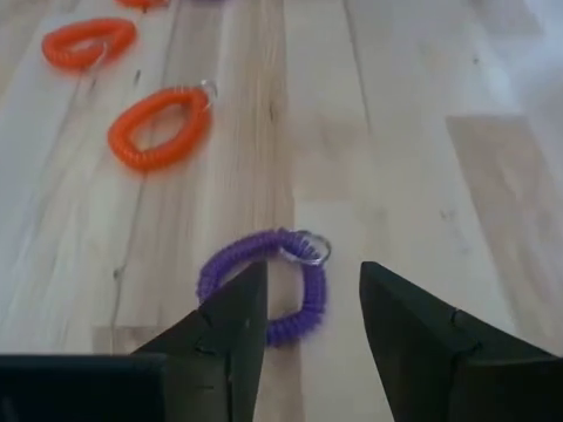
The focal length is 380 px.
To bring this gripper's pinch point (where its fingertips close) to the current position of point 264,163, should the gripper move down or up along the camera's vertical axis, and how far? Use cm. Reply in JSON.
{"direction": "up", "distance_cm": 4.6}

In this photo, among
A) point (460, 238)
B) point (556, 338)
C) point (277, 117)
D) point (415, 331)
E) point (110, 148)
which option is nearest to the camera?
point (415, 331)

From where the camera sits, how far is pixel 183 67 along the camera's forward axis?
0.823 ft

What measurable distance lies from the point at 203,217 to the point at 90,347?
7.4cm

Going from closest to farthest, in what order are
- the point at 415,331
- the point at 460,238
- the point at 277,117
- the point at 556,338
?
the point at 415,331 → the point at 556,338 → the point at 460,238 → the point at 277,117

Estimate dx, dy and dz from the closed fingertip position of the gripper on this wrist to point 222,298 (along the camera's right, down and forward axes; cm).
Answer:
(-2.3, -0.2, -2.9)

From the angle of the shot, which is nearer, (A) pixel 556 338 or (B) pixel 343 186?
(A) pixel 556 338

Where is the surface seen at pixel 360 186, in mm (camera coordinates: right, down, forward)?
(41, -12, 197)

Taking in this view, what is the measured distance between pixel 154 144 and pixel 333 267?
0.121 meters

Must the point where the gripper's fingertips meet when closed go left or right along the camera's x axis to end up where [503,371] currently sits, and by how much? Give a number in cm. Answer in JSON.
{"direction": "right", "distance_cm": 1.9}

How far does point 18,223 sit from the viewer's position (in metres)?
0.189

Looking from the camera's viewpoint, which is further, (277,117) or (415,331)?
(277,117)

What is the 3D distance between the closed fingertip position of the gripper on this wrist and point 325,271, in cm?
6.4

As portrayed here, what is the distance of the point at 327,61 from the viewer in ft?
0.826

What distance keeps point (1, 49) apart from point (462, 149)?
312 mm

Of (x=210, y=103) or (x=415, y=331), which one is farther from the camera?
(x=210, y=103)

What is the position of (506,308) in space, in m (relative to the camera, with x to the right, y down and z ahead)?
(0.097, 0.042, 0.161)

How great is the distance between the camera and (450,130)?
0.217 meters

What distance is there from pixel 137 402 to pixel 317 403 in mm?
123

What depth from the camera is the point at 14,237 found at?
0.605 feet

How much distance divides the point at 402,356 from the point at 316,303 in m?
0.086

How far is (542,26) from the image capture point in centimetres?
27.0

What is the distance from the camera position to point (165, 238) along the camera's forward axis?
0.599ft

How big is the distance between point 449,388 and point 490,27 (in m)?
0.290

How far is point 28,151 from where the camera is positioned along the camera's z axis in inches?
8.42

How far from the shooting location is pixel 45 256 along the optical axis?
0.179 meters

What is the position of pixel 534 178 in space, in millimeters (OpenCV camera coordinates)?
(133, -17, 198)
